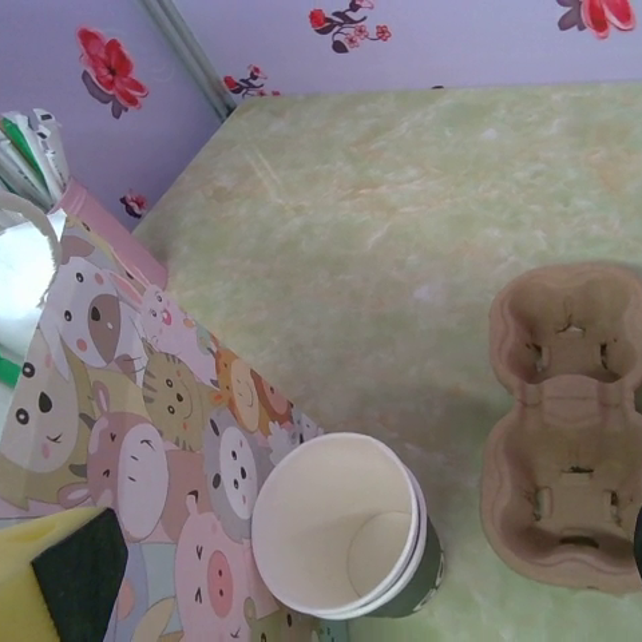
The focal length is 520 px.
Horizontally, the pulp cup carrier near (577, 428) is offset from the gripper to the right.
Distance from the claw tips to the lidless paper cup near (345, 528) is estimated at 271 mm.
Looking through the camera, the pulp cup carrier near (577, 428) is about 315 mm away.
